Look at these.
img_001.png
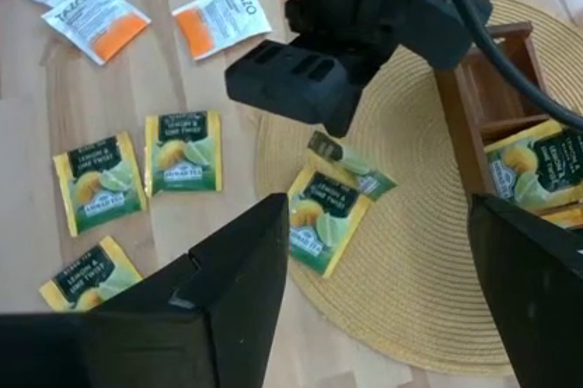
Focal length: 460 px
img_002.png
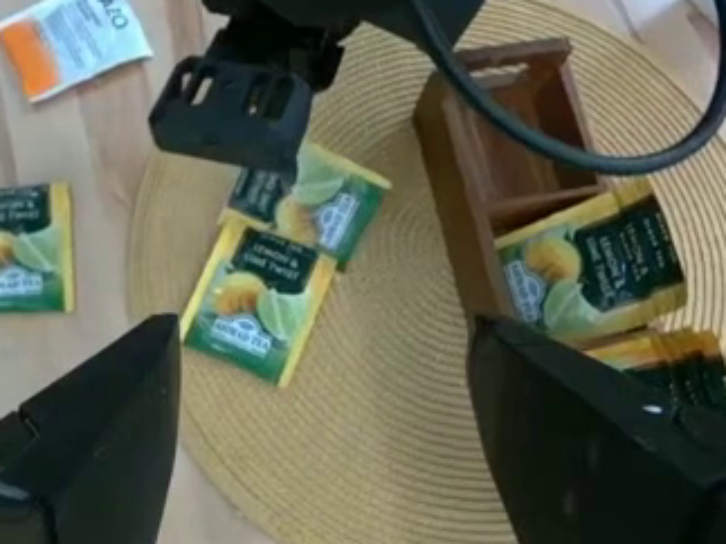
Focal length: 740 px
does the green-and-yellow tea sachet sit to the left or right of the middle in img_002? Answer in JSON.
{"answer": "left"}

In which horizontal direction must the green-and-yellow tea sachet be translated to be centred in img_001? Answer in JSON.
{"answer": "right"}

